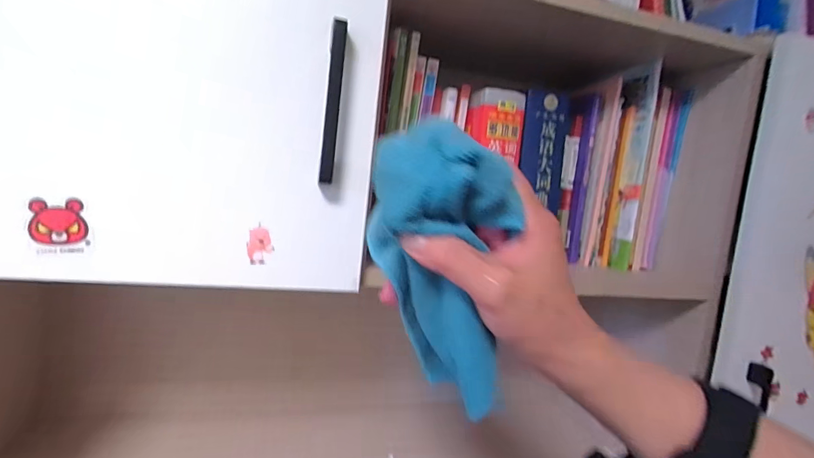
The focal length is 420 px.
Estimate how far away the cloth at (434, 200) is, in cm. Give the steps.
Edge pixels: (457, 126), (430, 382)
True size: about 14.8 cm
Apparent size = sqrt((457 - 430)^2 + (382 - 126)^2) = 257 px
Distance = focal length * true size / apparent size = 420 * 14.8 / 257 = 24.2 cm
